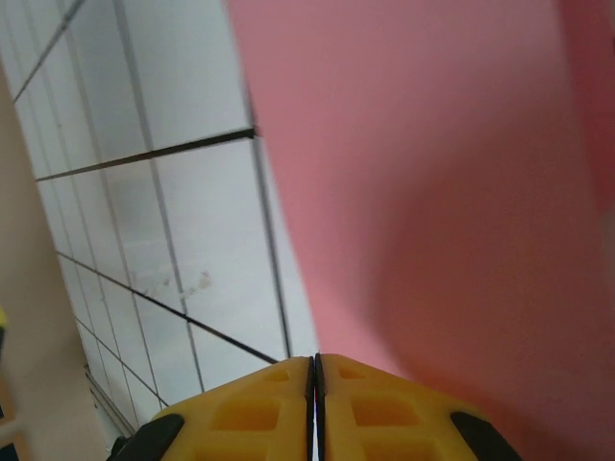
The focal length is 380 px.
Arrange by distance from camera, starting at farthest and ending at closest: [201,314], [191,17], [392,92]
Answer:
[201,314], [191,17], [392,92]

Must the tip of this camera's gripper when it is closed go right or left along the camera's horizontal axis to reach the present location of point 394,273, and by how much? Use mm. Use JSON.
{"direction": "right", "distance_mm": 23}

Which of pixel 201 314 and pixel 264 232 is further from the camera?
pixel 201 314

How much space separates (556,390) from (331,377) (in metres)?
0.051

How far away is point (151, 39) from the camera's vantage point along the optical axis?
18.0 cm

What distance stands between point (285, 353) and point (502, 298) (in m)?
0.101

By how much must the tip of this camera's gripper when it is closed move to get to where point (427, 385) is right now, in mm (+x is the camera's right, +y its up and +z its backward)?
(32, -9, -15)

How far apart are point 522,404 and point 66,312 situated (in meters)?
0.647

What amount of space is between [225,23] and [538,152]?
0.379 feet

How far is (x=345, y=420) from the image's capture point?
6.1 cm

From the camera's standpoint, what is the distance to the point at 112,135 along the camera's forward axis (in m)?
0.251

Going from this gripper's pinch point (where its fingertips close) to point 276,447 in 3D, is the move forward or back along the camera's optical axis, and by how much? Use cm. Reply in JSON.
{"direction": "back", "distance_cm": 3.8}

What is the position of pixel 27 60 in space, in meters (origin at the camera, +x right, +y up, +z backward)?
(-0.279, 0.174, -0.375)

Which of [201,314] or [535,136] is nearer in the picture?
[535,136]

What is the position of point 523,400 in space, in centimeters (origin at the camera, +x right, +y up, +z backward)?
(5.1, -3.9, -8.8)

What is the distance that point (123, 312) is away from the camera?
0.345m

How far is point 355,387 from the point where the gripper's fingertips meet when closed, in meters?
0.023

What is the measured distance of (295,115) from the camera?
0.122 m

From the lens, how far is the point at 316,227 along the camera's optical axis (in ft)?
0.418

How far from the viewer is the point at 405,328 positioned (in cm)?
11.0

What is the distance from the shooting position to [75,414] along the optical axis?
60.8cm

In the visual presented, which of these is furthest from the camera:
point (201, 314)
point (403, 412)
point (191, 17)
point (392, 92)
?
point (201, 314)

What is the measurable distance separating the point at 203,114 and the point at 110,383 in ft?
1.501

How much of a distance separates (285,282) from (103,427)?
2.159ft

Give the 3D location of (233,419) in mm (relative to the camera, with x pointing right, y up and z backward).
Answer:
(-14, -34, -70)

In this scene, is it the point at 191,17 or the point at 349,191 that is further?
the point at 191,17

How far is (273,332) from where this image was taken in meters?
0.166
